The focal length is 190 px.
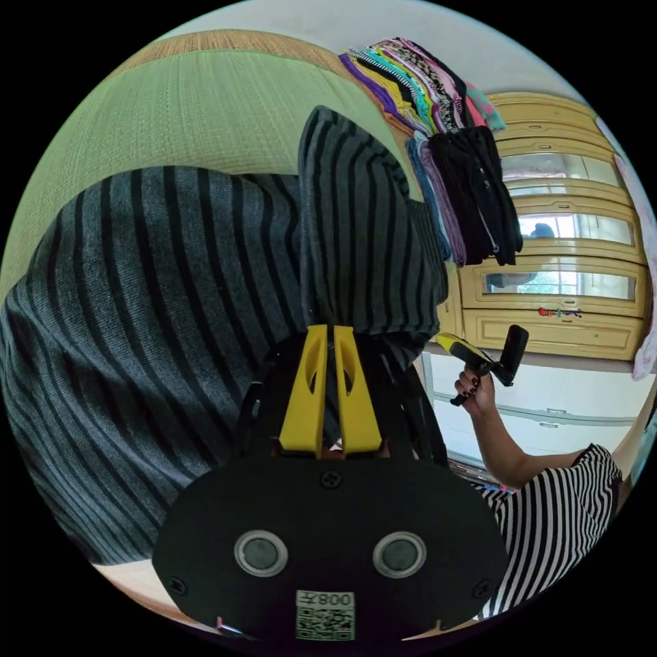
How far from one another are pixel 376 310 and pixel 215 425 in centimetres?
18.7

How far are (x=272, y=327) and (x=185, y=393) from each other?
0.253 feet

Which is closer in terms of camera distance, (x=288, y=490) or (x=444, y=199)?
(x=288, y=490)

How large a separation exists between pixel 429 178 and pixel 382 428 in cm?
62.9

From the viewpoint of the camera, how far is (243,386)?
0.407ft

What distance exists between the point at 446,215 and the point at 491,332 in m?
1.166

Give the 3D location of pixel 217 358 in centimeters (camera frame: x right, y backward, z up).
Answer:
(-7.5, -11.1, -1.6)

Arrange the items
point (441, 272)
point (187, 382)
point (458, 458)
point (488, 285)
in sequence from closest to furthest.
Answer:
point (187, 382)
point (441, 272)
point (488, 285)
point (458, 458)

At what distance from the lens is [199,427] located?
10.2 centimetres

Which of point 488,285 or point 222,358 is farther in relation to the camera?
point 488,285

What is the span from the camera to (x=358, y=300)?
0.660 ft

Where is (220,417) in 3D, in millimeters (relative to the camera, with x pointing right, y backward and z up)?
(-78, -113, -57)

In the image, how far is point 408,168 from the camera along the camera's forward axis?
0.394 metres

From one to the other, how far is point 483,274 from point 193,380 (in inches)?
59.02

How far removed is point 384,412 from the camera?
7.2 cm

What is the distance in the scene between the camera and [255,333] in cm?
12.9

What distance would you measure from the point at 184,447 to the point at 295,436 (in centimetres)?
9.9

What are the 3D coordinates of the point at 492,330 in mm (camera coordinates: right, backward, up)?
(1183, -1136, 30)

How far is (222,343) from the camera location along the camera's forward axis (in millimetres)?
114

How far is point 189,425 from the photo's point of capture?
98mm

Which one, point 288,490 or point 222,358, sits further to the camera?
point 222,358

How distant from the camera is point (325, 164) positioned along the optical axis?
0.153 meters

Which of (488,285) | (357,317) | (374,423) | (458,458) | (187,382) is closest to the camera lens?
(374,423)
